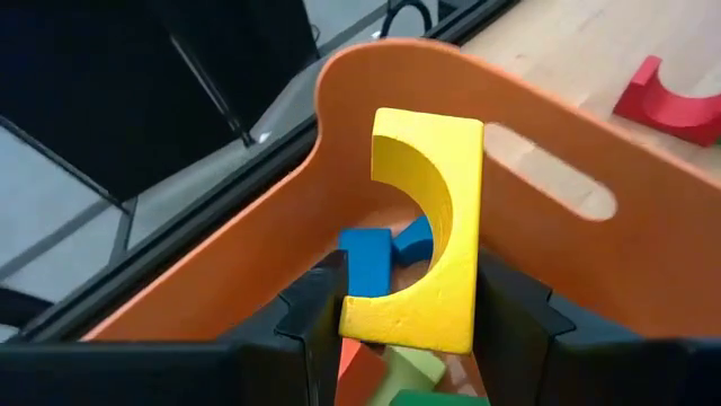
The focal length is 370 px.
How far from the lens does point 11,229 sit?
4.607ft

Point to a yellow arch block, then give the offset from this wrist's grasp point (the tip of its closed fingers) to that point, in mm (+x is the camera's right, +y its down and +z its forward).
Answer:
(460, 226), offset (13, -14, -23)

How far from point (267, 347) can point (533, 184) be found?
139mm

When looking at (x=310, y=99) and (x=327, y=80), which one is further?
(x=310, y=99)

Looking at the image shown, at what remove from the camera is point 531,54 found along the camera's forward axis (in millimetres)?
300

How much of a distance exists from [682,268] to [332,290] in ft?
0.39

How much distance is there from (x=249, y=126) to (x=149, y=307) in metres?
1.35

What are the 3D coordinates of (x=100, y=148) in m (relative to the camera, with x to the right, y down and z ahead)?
(-0.851, -0.189, 1.170)

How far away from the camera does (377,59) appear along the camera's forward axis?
0.16 m

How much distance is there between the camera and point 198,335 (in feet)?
0.64

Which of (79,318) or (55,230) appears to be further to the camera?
(55,230)

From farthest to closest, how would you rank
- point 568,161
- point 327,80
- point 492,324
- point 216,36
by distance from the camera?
point 216,36, point 327,80, point 568,161, point 492,324

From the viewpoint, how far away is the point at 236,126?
137.0cm

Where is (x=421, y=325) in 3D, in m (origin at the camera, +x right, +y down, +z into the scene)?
(0.013, 0.025, 0.078)

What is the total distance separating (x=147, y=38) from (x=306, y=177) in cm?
111.1

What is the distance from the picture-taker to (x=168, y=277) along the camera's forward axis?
0.546 feet

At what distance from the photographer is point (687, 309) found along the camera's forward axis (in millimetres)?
121

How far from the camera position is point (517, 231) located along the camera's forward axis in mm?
179
